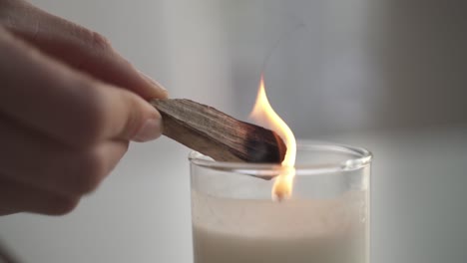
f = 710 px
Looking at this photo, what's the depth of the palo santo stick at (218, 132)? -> 27.6 cm
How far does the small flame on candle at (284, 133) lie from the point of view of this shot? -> 29.4 cm
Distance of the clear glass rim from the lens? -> 26.1 cm
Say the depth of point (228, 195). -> 27.6 cm
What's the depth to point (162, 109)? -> 27.4 cm
